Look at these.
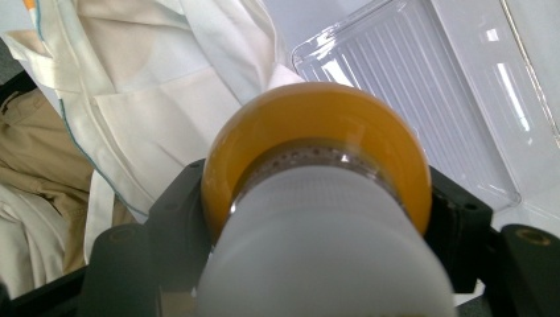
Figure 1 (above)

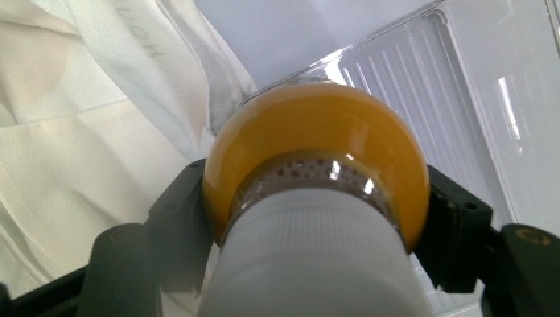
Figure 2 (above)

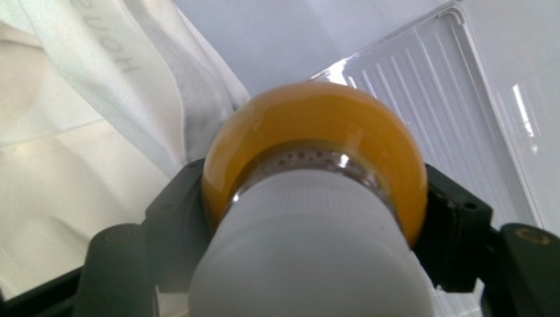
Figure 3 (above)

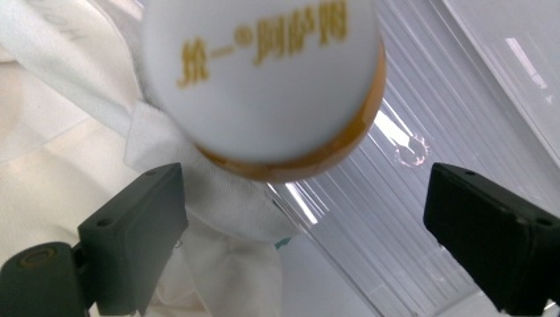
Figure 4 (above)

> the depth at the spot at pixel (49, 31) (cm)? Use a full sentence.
The camera sees the spot at pixel (49, 31) at a depth of 12.6 cm.
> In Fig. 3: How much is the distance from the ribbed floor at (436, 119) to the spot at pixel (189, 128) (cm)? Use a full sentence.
The distance separating the ribbed floor at (436, 119) and the spot at pixel (189, 128) is roughly 17.0 cm.
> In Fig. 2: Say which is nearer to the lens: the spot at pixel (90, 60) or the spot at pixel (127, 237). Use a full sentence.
Measured from the camera, the closer of the spot at pixel (90, 60) and the spot at pixel (127, 237) is the spot at pixel (127, 237).
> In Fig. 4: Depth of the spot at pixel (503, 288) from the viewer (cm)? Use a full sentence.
The camera sees the spot at pixel (503, 288) at a depth of 6.8 cm.
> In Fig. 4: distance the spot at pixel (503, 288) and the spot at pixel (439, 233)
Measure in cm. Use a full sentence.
The 3D distance between the spot at pixel (503, 288) and the spot at pixel (439, 233) comes to 2.5 cm.
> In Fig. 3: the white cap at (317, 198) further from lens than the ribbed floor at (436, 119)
No
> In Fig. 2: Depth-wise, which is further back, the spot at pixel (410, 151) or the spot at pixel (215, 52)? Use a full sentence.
Given the spot at pixel (410, 151) and the spot at pixel (215, 52), the farther one from the lens is the spot at pixel (215, 52).
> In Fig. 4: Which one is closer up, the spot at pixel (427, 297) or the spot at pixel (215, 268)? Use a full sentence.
In the comparison between the spot at pixel (427, 297) and the spot at pixel (215, 268), the closer to the camera is the spot at pixel (215, 268).
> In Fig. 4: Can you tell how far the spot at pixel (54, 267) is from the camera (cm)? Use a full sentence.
Seen from the camera, the spot at pixel (54, 267) lies at a depth of 5.6 cm.
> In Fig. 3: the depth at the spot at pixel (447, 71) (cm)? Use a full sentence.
Measured from the camera, the spot at pixel (447, 71) is 19.0 cm away.
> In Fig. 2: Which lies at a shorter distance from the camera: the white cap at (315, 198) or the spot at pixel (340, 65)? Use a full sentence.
Comparing the white cap at (315, 198) with the spot at pixel (340, 65), the nearer to the camera is the white cap at (315, 198).
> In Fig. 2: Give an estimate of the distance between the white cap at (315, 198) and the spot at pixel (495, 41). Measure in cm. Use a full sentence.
The distance of the white cap at (315, 198) from the spot at pixel (495, 41) is about 22.6 cm.
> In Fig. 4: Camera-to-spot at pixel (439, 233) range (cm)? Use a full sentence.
The spot at pixel (439, 233) appears at a camera distance of 9.2 cm.
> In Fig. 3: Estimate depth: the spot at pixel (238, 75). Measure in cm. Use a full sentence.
The spot at pixel (238, 75) sits 19.9 cm from the camera.
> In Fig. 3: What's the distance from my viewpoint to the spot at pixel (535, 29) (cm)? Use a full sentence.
The distance from the camera to the spot at pixel (535, 29) is 18.1 cm.
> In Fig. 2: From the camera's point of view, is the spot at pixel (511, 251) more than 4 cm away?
Yes
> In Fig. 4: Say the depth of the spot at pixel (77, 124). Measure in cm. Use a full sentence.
The distance between the lens and the spot at pixel (77, 124) is 21.7 cm.
